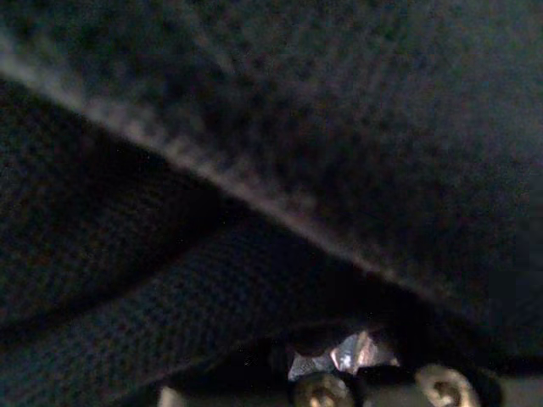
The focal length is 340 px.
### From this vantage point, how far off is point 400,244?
7.5 cm

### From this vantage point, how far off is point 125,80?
5.7 cm

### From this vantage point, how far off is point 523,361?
7.4 cm

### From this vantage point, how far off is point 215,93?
6.3 cm

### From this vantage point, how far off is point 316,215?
6.8 cm

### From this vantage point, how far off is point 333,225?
7.0 cm

